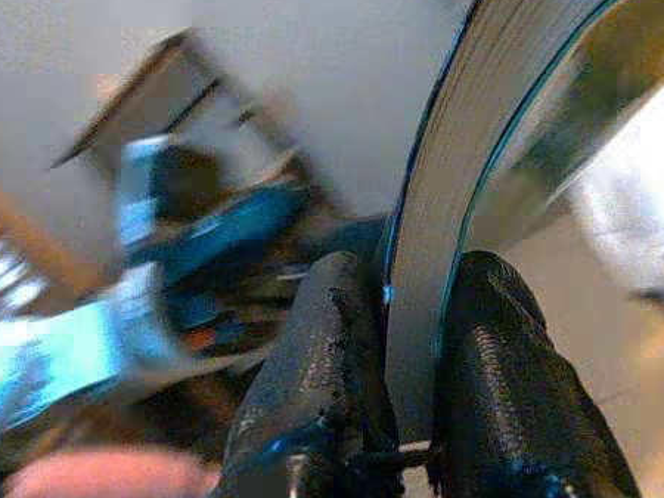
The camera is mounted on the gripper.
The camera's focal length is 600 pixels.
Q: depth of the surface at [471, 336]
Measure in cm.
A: 6.9 cm
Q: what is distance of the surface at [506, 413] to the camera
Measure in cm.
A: 6.0 cm
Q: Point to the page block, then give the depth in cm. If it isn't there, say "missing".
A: [506, 107], 6.2 cm
